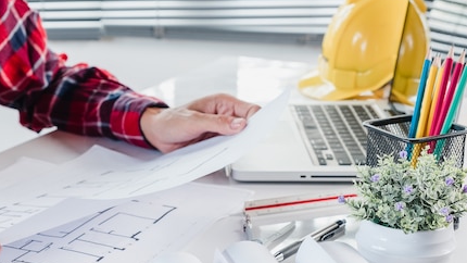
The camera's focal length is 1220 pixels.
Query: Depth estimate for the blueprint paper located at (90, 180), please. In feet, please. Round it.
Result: 5 feet
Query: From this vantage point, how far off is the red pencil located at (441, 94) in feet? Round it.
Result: 4 feet
